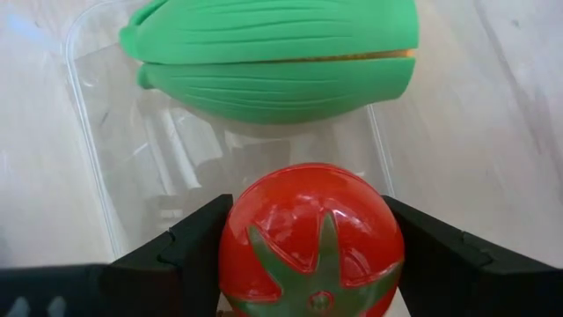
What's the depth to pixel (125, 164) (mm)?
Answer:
121 millimetres
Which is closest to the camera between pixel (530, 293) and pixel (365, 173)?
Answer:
pixel (530, 293)
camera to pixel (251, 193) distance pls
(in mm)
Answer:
77 millimetres
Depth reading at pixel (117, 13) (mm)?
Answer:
122 millimetres
